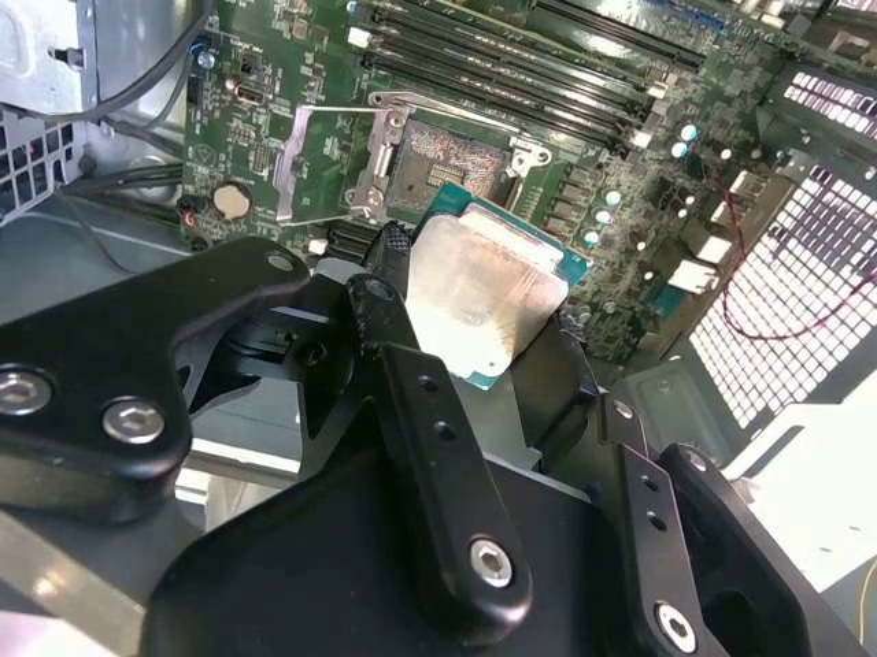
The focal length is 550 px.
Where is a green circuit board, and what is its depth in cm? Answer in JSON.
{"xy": [288, 54], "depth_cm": 27.1}
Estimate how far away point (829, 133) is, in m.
0.231
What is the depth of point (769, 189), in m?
0.283
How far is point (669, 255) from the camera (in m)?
0.315
